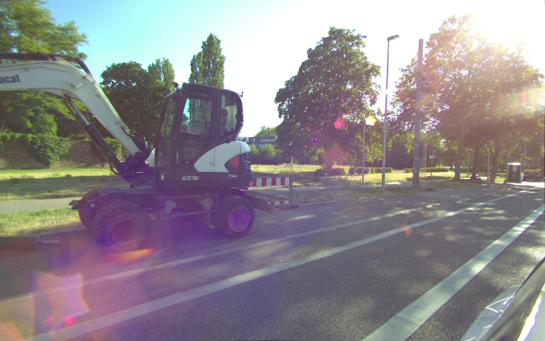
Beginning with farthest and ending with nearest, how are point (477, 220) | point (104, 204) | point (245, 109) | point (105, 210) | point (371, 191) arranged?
point (371, 191) > point (477, 220) > point (245, 109) > point (104, 204) > point (105, 210)

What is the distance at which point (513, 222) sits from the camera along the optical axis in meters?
7.97

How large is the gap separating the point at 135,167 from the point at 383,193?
12.4 meters

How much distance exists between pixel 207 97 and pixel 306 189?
31.6ft

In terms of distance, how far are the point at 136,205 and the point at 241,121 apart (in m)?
2.55

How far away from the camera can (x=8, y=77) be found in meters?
4.22

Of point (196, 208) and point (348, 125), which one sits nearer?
point (196, 208)

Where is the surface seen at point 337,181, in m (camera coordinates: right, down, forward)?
(4.88, 0.99, 19.92)

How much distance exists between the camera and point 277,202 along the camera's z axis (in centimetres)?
913

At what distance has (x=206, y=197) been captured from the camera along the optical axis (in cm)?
554

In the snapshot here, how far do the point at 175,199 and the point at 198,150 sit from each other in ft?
3.19

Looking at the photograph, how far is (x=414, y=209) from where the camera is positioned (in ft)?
32.6

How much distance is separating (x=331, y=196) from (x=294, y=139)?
69.2ft

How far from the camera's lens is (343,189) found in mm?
14849

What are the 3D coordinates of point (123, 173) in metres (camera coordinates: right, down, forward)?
(-2.70, 0.10, 5.23)

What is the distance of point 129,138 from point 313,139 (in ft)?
87.2

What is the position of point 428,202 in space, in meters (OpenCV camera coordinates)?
(6.60, 1.41, 11.63)

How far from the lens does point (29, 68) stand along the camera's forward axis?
4.33 meters

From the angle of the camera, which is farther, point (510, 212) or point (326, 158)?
point (326, 158)

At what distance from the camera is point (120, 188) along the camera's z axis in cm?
522

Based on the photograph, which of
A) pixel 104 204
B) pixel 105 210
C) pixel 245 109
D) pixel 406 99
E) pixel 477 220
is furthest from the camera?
pixel 406 99

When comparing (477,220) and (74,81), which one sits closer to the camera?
(74,81)

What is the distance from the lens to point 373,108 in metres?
30.8
